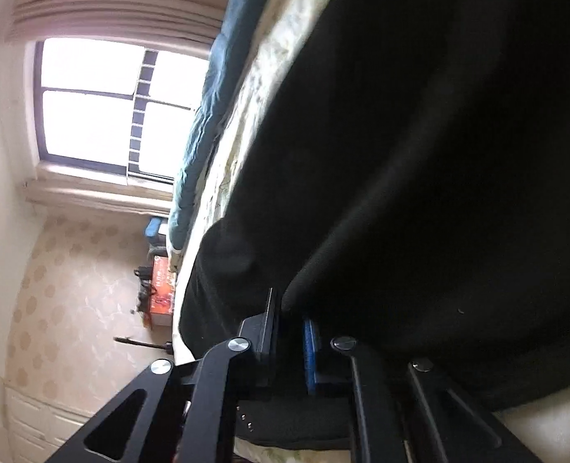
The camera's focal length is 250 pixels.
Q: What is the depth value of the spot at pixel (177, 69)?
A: 52.5 in
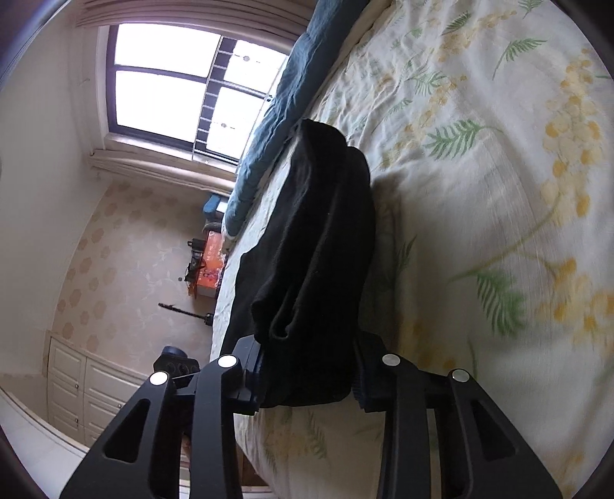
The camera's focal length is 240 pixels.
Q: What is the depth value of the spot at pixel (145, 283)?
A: 76.0 in
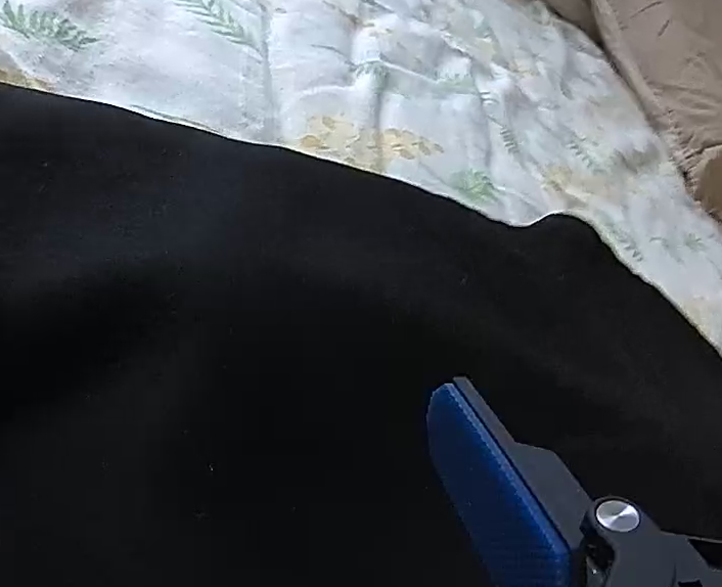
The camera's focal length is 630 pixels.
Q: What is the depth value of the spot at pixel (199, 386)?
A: 5.0 in
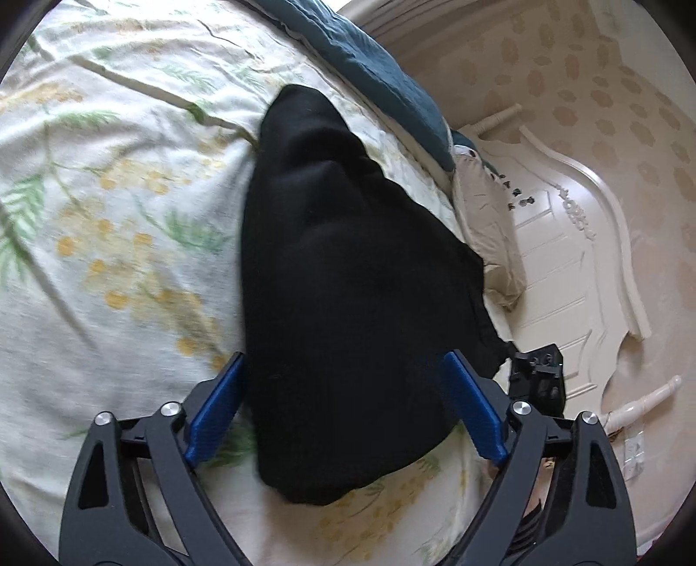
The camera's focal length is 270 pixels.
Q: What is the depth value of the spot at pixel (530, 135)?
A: 36.5 in
